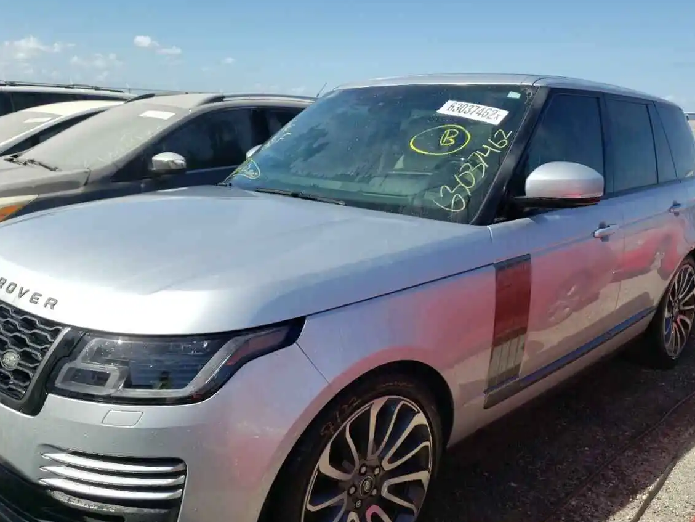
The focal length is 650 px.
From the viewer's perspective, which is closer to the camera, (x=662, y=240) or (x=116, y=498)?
(x=116, y=498)

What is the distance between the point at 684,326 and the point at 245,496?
3921mm

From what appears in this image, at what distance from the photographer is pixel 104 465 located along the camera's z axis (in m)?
1.76

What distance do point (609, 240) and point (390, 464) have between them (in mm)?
1782

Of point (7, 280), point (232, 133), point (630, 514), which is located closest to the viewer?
point (7, 280)

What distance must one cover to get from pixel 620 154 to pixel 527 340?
5.14 ft

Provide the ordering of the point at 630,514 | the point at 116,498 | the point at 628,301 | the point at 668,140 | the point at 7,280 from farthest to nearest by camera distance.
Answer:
the point at 668,140, the point at 628,301, the point at 630,514, the point at 7,280, the point at 116,498

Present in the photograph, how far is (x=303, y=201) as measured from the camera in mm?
2899

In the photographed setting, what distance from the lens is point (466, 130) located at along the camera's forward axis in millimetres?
3029

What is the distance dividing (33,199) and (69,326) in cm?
309

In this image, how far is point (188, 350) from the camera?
1.79 meters

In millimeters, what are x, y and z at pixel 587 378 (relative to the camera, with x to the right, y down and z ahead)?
(1612, 789, 4324)

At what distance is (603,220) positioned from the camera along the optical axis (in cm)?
330

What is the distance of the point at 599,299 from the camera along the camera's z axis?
3291 millimetres

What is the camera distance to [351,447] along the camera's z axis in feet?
6.93

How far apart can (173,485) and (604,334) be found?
2.58 meters

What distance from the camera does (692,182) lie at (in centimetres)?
451

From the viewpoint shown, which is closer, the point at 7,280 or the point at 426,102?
the point at 7,280

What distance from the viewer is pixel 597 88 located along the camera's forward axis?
12.1 ft

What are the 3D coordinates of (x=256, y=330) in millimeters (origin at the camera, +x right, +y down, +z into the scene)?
(-258, 195, 1836)

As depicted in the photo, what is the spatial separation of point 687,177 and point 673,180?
32 centimetres

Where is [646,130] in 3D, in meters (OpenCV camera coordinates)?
(1.91, -0.83, 4.15)

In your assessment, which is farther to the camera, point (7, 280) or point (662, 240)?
point (662, 240)
